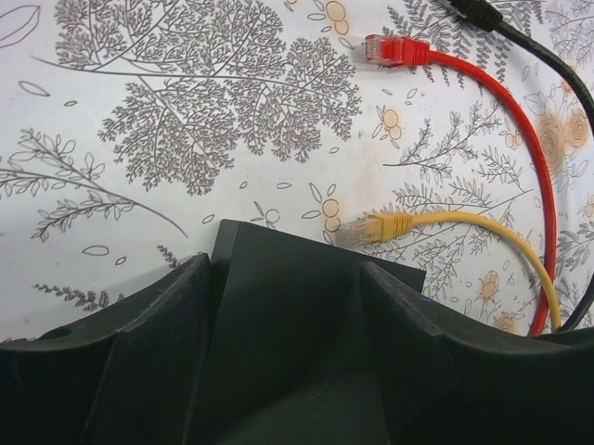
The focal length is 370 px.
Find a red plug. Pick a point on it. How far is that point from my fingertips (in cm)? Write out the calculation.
Where the fingertips would meet: pixel (286, 269), depth ≈ 14.9 cm
Red plug: pixel (388, 51), depth ≈ 18.2 cm
Forward = object depth - fingertip depth = 18.2 - 14.9 = 3.3 cm
Right of the fingertips ≈ 5.1 cm
Down from the fingertips ≈ -10.6 cm
Total distance = √(forward² + right² + down²) = √(3.3² + 5.1² + (-10.6)²) = 12.2 cm
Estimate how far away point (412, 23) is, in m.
0.20
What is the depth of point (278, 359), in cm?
14.4
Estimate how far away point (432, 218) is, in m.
0.21
